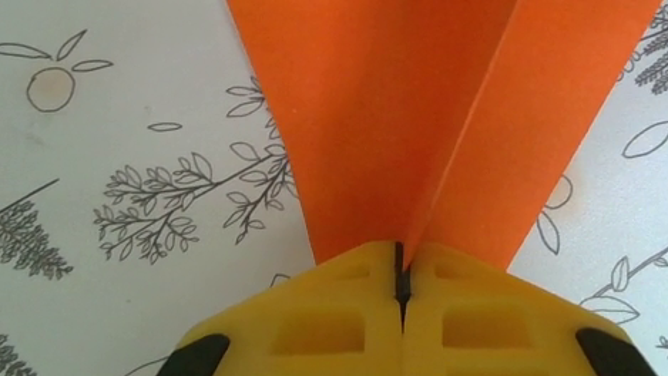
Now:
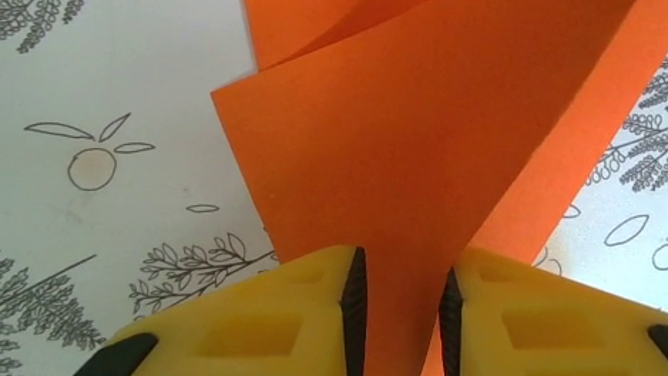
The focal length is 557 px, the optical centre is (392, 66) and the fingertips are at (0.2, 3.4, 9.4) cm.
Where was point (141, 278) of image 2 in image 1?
[105, 203]
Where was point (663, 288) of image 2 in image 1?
out of view
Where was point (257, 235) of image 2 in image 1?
[223, 154]
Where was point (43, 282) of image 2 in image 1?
[7, 209]
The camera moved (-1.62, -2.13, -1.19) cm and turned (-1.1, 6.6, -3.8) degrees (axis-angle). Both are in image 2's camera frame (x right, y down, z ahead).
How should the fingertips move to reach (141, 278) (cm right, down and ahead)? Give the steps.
Same point in image 1: (105, 203)
Lens distortion: small
Corrected for the turn = (105, 203) rotated by (1.1, -6.6, 3.8) degrees = (11, 178)
Shift in x = 11 − 141 = -130 px
Pixels from centre = 11 − 392 = -381 px
Depth = (focal length × move right − pixels from centre × move ahead) / shift = (557 × (-1.62) − (-381) × (-1.19)) / (-130) = (-902.34 − 453.39) / (-130) = -1355.73 / (-130) = 10.4 cm
Right of the camera = (x − centre x) × depth / focal length = (141 − 392) × 10.4 / 557 = -4.7 cm
Down from the camera = (y − centre y) × depth / focal length = (278 − 66) × 10.4 / 557 = 4.0 cm
Offset = (right, down, depth) − fingertips = (-4.7, 4.0, 10.4) − (0.2, 3.4, 9.4) = (-4.9, 0.6, 1.0) cm
Would closing now pinch that exact spot? maybe
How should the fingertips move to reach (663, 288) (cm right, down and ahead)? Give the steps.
Same point in image 1: out of view, so can't triangulate
Depth ≈ 12.1 cm
Right of the camera = (x − centre x) × depth / focal length = (663 − 392) × 12.1 / 557 = 5.9 cm
Down from the camera = (y − centre y) × depth / focal length = (288 − 66) × 12.1 / 557 = 4.8 cm
Offset = (right, down, depth) − fingertips = (5.9, 4.8, 12.1) − (0.2, 3.4, 9.4) = (5.7, 1.4, 2.7) cm
Would closing now pinch that exact spot? no
